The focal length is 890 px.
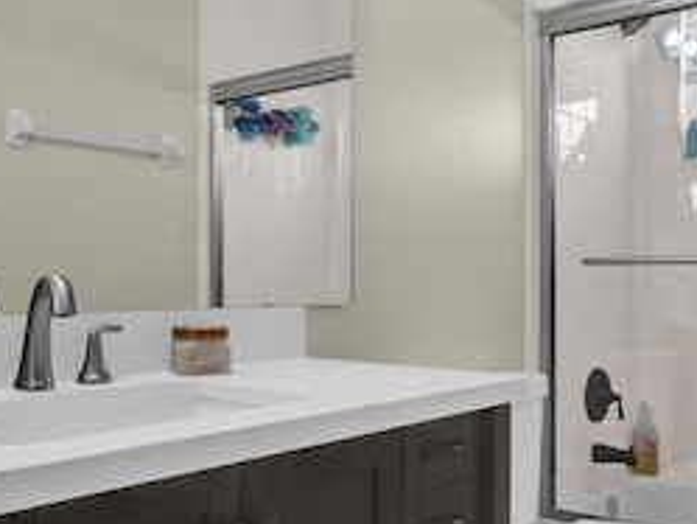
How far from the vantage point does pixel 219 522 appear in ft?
3.21

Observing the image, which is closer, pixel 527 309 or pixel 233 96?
pixel 233 96

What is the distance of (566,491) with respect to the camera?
8.65 ft

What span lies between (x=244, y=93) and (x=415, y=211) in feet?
1.96

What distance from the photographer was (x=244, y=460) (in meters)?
1.00

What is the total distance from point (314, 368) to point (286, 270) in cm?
24

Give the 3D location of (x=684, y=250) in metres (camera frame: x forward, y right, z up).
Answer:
(2.90, 1.09, 0.03)

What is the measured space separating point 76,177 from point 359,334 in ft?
2.62

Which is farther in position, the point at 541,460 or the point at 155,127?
the point at 541,460

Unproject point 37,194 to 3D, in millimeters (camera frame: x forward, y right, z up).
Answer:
(1385, -484, 104)

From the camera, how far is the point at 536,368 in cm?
258

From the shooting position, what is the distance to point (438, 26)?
88.7 inches

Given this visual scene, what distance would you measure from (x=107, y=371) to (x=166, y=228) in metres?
0.29

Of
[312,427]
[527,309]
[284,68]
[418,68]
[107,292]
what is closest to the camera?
[312,427]

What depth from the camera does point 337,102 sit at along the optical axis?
196 centimetres

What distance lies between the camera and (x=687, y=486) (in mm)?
2734

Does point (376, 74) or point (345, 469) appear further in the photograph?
point (376, 74)

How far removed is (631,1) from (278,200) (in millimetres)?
1243

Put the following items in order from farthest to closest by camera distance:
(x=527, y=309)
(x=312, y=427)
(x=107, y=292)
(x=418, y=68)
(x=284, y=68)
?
(x=527, y=309) → (x=418, y=68) → (x=284, y=68) → (x=107, y=292) → (x=312, y=427)

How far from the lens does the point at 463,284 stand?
2.34 m

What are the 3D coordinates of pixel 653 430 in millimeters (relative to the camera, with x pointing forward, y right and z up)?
(2782, 953, -527)

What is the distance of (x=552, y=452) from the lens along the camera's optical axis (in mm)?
2600

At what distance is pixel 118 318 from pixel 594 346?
1697mm
